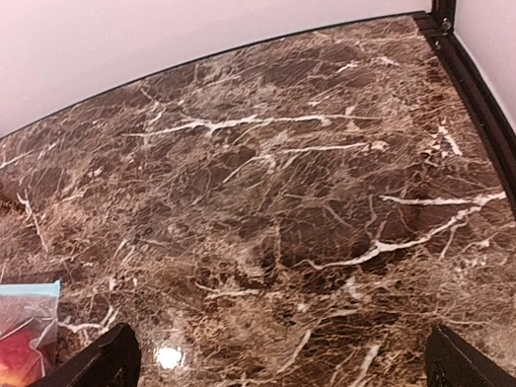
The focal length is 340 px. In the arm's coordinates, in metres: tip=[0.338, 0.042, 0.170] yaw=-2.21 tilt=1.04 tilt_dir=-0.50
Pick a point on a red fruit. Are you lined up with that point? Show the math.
Red fruit: at (17, 368)
Spot straight below the gripper: (334, 363)
Offset right in the image ≈ -0.342 m
Offset up in the image ≈ -0.045 m
Image right, in the arm's axes = (cos(yaw), sin(yaw)) = (cos(-2.21), sin(-2.21)) = (-0.597, -0.803)
Image up, in the arm's axes = (-sin(yaw), cos(yaw)) = (0.803, -0.597)
Move = offset right * image right + offset up * image up = -0.342 * (-0.597, -0.803) + (-0.045) * (0.803, -0.597) = (0.168, 0.301) m
Target = tip + move = (0.338, 0.042) + (0.168, 0.301) = (0.506, 0.343) m
Distance to move = sqrt(0.168^2 + 0.301^2) = 0.345 m
Lined up (within 0.02 m)? 0.345 >= 0.02, so no
